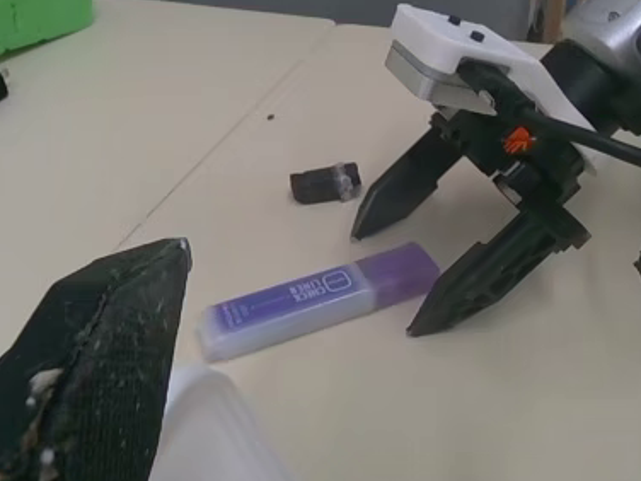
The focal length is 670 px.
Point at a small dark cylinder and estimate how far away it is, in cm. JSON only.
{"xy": [326, 181], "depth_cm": 37.1}
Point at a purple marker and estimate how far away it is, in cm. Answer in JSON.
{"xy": [319, 297], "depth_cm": 29.7}
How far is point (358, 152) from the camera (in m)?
0.421
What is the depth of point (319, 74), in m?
0.522
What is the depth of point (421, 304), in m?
0.305
